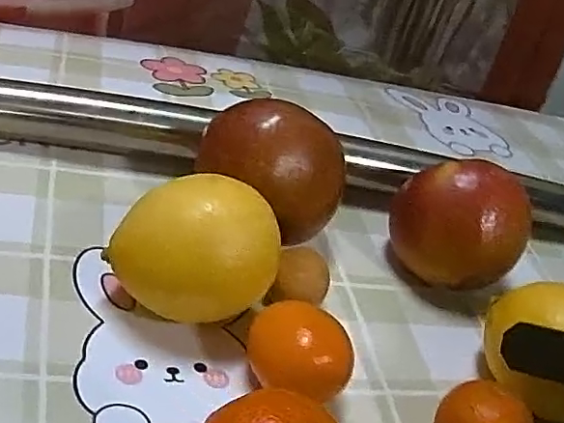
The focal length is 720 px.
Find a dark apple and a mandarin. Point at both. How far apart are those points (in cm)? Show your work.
Dark apple: pixel (271, 168), depth ~ 27.4 cm
Mandarin: pixel (300, 352), depth ~ 23.2 cm
Gap in the image plane ~ 6.6 cm
Depth gap = 27.4 - 23.2 = 4.2 cm
Straight-line distance = sqrt(gap in the image plane**2 + depth gap**2) = sqrt(6.6**2 + 4.2**2) = 7.8 cm
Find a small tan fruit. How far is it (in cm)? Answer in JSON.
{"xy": [303, 276], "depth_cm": 27.0}
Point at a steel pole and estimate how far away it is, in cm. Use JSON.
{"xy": [14, 100], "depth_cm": 30.0}
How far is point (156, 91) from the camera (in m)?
0.389
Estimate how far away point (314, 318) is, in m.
0.239
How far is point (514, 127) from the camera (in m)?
0.511
